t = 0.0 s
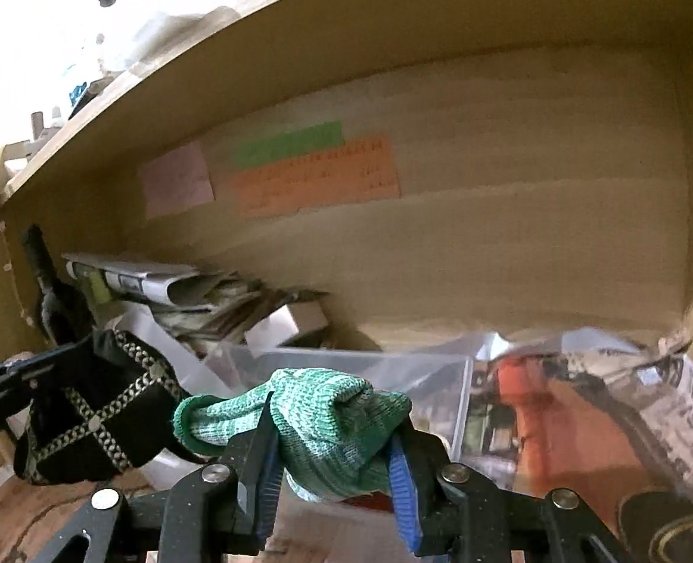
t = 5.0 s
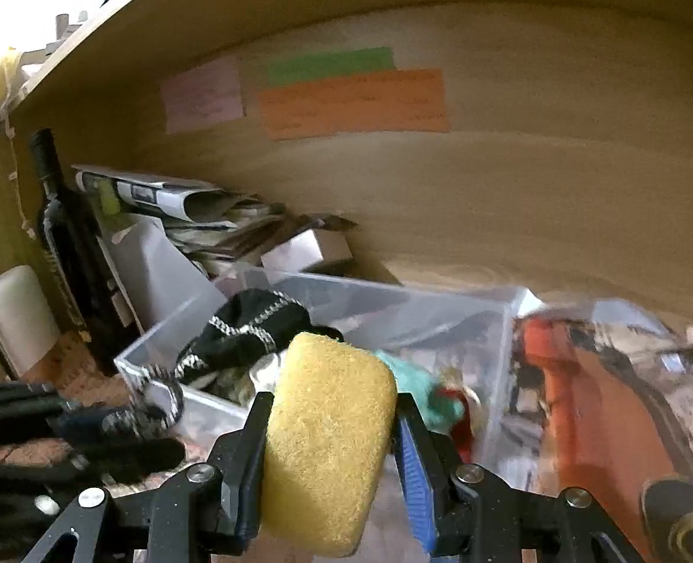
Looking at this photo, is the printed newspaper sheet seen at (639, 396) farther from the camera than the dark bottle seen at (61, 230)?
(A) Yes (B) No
B
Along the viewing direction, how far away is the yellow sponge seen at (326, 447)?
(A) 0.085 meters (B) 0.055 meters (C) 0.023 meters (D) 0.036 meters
A
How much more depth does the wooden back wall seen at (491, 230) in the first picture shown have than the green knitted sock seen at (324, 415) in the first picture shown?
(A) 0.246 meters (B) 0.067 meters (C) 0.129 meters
A
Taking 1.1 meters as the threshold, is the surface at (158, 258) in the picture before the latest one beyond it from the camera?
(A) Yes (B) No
B
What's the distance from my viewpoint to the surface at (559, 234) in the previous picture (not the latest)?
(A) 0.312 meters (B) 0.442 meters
A
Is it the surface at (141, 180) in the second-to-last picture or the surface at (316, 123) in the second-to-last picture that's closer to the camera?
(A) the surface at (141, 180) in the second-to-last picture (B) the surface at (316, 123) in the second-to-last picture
B
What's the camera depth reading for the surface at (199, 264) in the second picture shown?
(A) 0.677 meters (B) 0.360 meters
B
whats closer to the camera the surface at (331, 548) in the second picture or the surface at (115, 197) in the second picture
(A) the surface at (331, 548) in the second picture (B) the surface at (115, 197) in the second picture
A
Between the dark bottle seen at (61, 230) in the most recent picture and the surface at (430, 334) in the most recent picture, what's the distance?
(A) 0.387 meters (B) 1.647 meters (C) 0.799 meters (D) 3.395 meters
A
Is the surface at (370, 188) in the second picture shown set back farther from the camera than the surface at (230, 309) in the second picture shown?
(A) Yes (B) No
A
